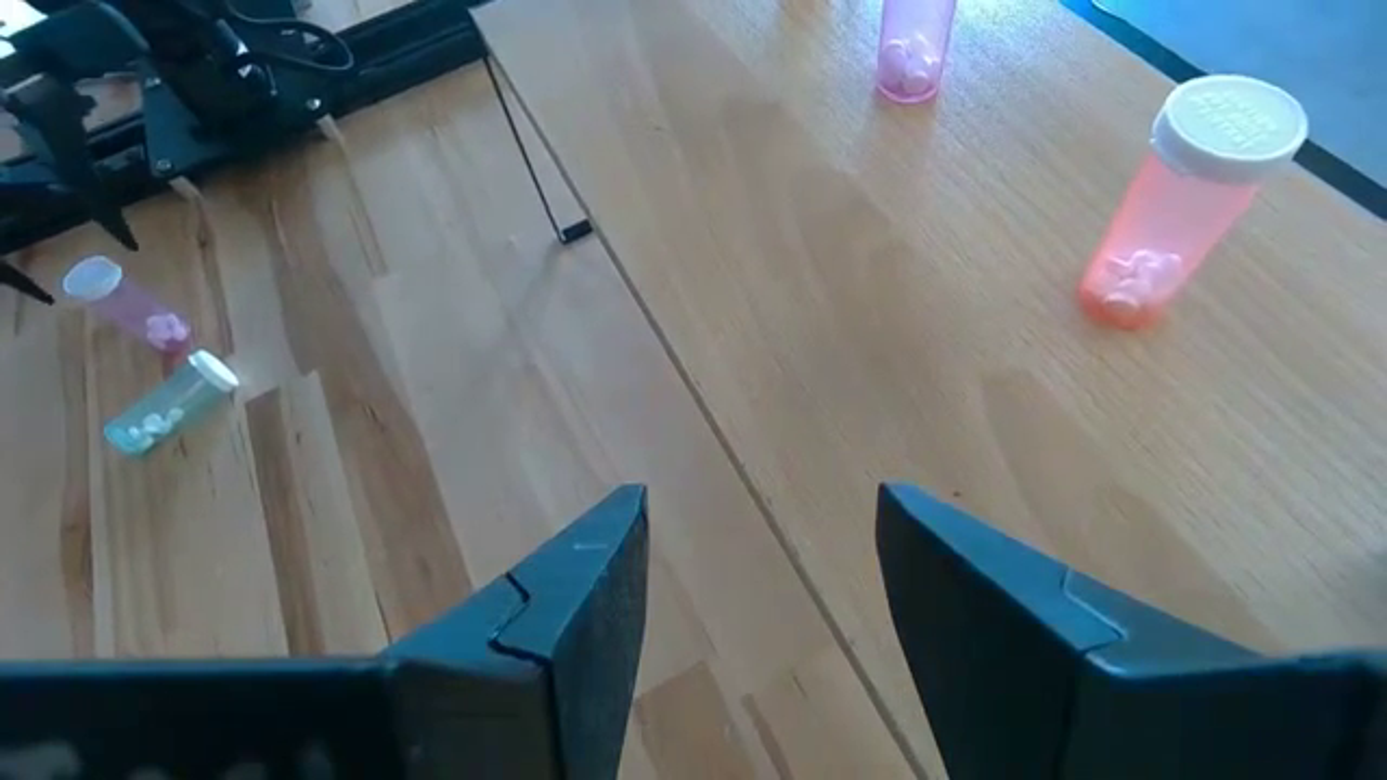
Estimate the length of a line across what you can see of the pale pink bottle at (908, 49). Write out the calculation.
True span ≈ 2.2 cm
Endpoints: (878, 46), (943, 53)
Span in the image = √((943 − 878)² + (53 − 46)²) = 65 px
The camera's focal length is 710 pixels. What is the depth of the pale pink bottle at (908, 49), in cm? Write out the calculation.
Distance from the camera = focal length × true span ÷ span in the image = 710 × 2.2 ÷ 65 = 24.0 cm
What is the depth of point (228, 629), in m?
0.331
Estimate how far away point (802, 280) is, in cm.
21.3
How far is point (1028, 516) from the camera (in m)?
0.170
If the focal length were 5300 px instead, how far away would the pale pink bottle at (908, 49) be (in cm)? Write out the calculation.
Distance from the camera = focal length × true span ÷ span in the image = 5300 × 2.2 ÷ 65 = 179.4 cm
